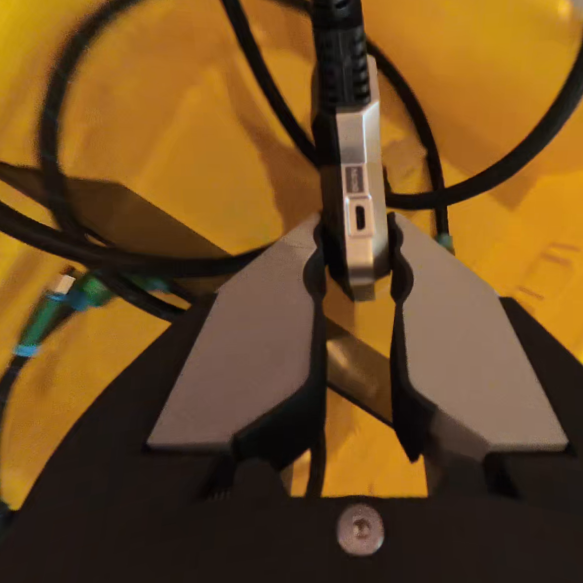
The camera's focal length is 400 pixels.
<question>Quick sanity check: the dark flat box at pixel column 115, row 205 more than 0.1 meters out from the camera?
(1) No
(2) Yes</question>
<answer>(2)</answer>
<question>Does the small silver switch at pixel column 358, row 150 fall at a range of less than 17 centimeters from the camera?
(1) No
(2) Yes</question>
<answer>(2)</answer>
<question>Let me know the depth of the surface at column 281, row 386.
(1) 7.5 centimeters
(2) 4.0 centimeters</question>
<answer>(1)</answer>
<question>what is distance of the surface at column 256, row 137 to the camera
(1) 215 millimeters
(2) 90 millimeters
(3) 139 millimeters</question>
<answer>(1)</answer>
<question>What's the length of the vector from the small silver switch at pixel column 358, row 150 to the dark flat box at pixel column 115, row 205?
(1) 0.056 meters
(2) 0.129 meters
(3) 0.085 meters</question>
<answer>(2)</answer>
